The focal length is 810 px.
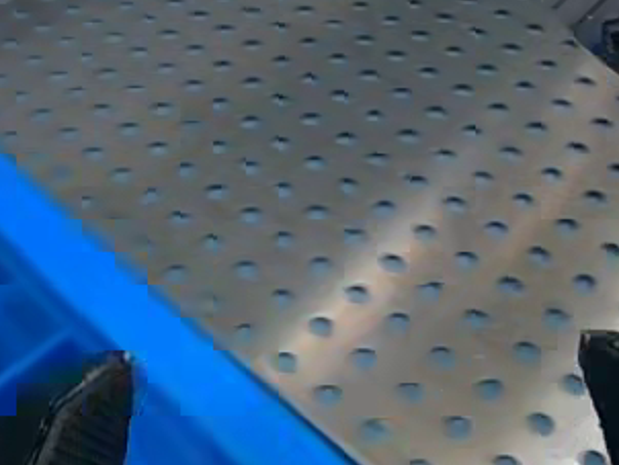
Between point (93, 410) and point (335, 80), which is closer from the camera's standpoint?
point (93, 410)

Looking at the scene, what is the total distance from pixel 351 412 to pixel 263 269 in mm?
53

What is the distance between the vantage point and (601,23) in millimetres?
134

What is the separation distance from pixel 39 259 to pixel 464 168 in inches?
5.80

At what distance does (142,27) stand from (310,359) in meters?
0.171

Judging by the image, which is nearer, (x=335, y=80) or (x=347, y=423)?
(x=347, y=423)

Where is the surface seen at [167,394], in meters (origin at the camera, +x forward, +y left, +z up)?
(0.138, 0.025, -0.028)

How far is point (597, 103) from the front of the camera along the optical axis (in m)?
0.280

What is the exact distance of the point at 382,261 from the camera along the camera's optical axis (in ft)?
0.780

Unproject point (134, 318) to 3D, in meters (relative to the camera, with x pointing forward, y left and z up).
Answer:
(0.146, 0.032, -0.016)

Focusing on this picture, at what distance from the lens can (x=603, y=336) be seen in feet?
0.332

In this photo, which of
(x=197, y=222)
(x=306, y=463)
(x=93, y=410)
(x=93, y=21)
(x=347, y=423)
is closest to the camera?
(x=93, y=410)

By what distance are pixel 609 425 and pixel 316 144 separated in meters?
0.182

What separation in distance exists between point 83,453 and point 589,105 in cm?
23.8

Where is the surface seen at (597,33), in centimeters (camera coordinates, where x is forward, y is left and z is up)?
(13.4, -4.7, 3.2)

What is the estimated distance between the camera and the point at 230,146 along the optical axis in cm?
27.3

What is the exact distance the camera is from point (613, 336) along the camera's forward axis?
0.100 metres

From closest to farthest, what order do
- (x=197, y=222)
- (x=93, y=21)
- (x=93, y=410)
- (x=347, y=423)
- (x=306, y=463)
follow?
1. (x=93, y=410)
2. (x=306, y=463)
3. (x=347, y=423)
4. (x=197, y=222)
5. (x=93, y=21)

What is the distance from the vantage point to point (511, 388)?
208 millimetres

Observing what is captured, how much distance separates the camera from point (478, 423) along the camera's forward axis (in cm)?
20.2

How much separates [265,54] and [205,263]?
102 mm

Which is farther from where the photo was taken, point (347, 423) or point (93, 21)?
point (93, 21)

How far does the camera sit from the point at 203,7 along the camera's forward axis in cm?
32.8
